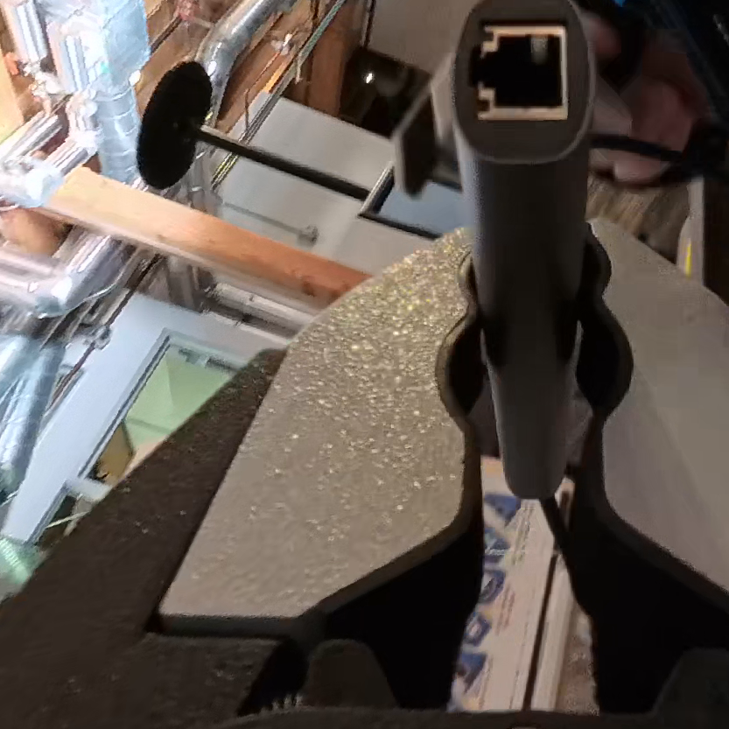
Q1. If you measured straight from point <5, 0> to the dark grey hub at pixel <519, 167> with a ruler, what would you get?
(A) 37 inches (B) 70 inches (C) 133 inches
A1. (C)

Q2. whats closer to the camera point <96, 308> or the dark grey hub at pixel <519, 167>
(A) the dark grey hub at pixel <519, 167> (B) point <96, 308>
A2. (A)

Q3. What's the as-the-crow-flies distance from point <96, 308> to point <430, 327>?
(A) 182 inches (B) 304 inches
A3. (A)

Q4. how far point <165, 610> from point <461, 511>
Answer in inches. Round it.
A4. 1 inch

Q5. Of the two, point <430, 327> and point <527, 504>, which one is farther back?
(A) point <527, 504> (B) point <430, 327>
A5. (A)

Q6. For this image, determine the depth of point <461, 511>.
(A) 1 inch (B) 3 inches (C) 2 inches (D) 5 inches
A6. (B)

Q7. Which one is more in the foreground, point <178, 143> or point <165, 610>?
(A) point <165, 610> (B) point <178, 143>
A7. (A)

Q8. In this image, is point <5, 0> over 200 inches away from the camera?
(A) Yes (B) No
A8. (B)

